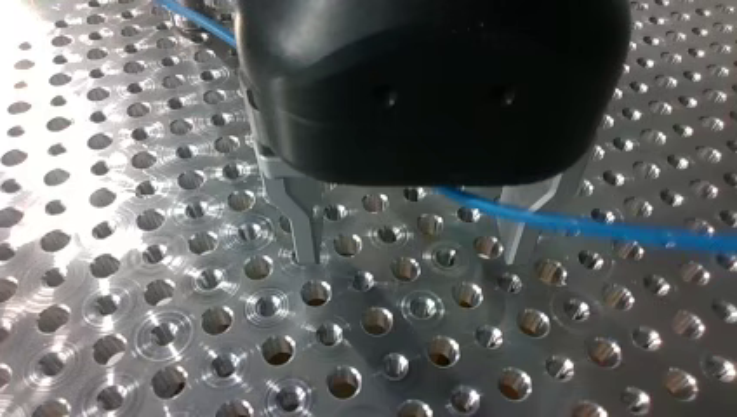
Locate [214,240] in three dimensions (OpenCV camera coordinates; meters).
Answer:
(-0.051, 0.005, 0.169)

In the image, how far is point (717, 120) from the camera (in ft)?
0.70

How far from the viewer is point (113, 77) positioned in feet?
0.71

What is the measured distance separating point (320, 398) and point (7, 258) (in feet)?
0.35

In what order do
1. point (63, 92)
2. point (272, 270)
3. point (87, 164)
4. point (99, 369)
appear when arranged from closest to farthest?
point (99, 369), point (272, 270), point (87, 164), point (63, 92)

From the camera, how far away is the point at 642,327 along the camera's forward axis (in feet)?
0.50

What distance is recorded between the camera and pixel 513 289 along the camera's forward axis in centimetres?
16.0

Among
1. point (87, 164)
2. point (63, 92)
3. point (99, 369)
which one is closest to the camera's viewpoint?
point (99, 369)

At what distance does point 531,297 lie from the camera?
0.16m

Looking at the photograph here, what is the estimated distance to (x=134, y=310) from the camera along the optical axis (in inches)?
5.95

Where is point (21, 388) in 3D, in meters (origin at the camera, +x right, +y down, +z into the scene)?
(-0.091, 0.042, 0.136)

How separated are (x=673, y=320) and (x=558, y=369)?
0.04 metres

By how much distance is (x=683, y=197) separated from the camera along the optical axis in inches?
7.31

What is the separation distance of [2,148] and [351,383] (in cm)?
15.2

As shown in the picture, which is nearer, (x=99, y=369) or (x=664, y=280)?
(x=99, y=369)

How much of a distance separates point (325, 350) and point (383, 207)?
2.16 inches

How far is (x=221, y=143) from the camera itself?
7.71 inches

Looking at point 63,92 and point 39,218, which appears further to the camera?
point 63,92

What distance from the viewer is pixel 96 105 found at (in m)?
0.21

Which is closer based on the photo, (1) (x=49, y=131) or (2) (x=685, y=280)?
(2) (x=685, y=280)

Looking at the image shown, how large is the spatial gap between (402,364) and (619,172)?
110mm

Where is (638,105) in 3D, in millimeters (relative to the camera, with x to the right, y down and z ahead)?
(108, -49, 217)

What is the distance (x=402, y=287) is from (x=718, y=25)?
225 millimetres
